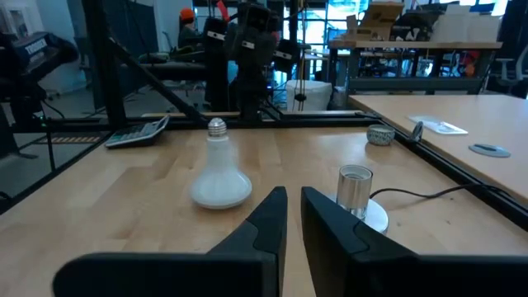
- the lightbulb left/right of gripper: Left.
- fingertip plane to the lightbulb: 234 mm.
